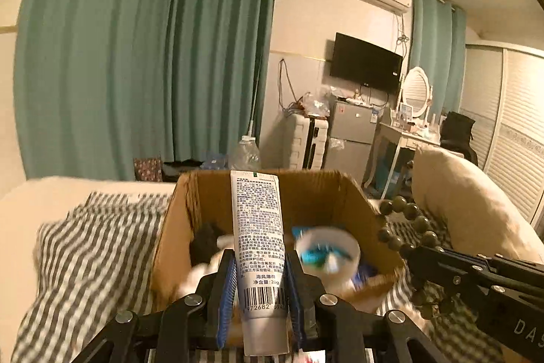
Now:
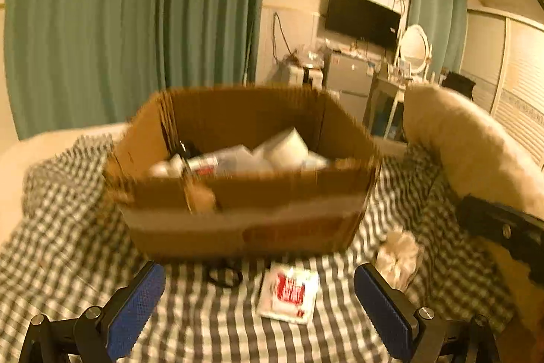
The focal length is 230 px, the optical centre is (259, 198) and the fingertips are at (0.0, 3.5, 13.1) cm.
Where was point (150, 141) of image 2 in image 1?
[179, 229]
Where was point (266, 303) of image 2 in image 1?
out of view
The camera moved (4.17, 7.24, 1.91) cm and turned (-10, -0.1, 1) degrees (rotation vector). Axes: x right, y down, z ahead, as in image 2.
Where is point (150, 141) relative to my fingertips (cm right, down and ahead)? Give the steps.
Match in image 1: (179, 229)
Lens distortion: too large to triangulate
Estimated depth ≈ 28.8 cm
Right of the camera ≈ -15.2 cm
Down from the camera ≈ -8.0 cm
Offset = (right, down, depth) − fingertips = (-15.2, -8.0, 28.8) − (0.0, 3.5, 13.1) = (-15.2, -11.5, 15.7) cm
Between the fingers? no
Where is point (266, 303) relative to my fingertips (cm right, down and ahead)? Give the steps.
Match in image 1: out of view, so can't triangulate
Estimated depth ≈ 23.3 cm
Right of the camera ≈ 0.7 cm
Down from the camera ≈ 11.4 cm
Offset = (right, down, depth) − fingertips = (0.7, 11.4, 23.3) − (0.0, 3.5, 13.1) = (0.7, 7.9, 10.2) cm
Between the fingers? no
